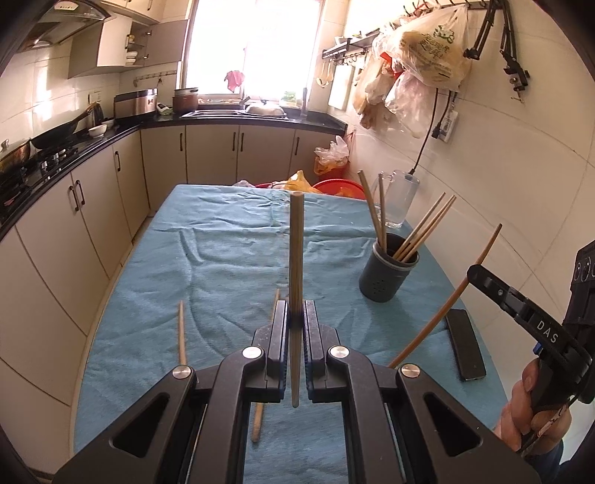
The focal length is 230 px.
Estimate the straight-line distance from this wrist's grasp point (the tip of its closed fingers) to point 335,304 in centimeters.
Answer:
25.2

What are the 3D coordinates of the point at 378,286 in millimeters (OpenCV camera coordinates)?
(139, 65, 365)

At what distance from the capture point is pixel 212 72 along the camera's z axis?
56.81 inches

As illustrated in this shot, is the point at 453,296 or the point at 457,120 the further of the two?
the point at 457,120

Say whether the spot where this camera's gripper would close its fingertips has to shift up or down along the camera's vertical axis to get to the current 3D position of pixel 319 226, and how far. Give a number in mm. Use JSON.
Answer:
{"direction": "up", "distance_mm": 84}

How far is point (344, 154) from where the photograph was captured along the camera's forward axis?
123.8 centimetres

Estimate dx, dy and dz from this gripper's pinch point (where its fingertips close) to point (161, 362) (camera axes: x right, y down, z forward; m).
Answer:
(-0.173, 0.113, 0.100)

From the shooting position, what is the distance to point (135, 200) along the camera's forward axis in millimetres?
1281

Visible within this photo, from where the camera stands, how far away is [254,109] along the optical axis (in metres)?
1.375

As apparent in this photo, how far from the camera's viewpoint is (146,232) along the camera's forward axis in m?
0.411

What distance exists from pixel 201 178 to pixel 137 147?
54.3 centimetres

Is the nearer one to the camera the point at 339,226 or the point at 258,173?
the point at 339,226

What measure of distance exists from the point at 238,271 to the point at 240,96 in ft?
5.878

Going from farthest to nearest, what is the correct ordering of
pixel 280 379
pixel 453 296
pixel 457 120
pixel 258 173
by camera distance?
pixel 258 173
pixel 457 120
pixel 453 296
pixel 280 379

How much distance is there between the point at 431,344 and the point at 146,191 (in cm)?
187.3

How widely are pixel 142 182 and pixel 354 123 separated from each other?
1.526 meters

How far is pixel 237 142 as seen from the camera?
1351mm

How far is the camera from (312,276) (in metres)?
0.407

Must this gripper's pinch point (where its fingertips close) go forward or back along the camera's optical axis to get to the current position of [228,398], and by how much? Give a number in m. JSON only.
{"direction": "back", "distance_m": 0.077}

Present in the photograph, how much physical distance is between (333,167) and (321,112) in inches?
30.76

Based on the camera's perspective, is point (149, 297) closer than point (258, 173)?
Yes

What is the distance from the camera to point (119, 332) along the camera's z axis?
23.9cm

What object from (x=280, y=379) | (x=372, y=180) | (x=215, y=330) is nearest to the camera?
(x=280, y=379)

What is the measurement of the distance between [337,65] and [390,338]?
1.879m

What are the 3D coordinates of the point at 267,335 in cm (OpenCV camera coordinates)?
(-1.2, 3.8, 9.3)

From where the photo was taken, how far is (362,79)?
96.8cm

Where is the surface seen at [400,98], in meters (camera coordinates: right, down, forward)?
(0.363, -0.517, 0.607)
